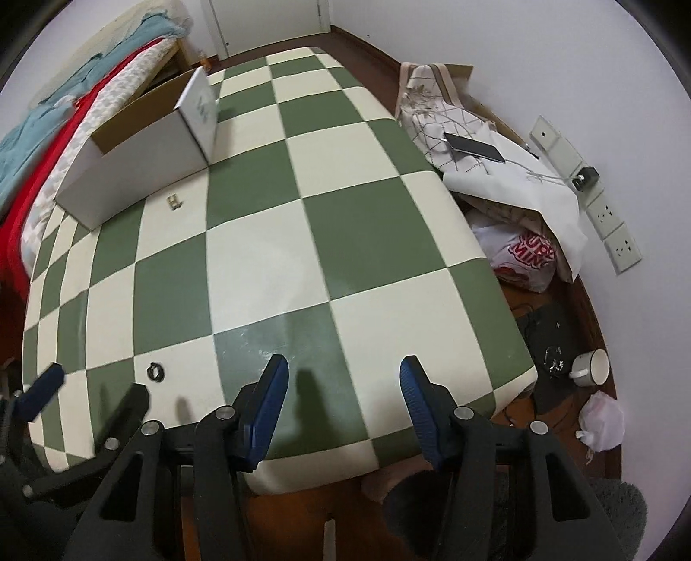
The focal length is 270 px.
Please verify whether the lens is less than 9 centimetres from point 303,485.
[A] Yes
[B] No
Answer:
B
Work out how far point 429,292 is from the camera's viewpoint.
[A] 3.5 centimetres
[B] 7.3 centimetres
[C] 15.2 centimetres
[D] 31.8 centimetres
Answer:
C
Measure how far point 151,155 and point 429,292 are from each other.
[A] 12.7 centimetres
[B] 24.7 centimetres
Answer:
B
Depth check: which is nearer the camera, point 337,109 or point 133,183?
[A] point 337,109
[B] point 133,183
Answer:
B
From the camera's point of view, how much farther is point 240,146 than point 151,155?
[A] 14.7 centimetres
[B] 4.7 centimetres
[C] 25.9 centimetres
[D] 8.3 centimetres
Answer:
B
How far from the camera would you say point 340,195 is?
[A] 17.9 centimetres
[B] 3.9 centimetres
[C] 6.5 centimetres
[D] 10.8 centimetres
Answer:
A
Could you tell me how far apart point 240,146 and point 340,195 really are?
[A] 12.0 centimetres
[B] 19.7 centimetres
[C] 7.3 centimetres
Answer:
A
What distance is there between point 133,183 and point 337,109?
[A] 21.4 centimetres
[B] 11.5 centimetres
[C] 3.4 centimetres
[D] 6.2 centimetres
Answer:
A
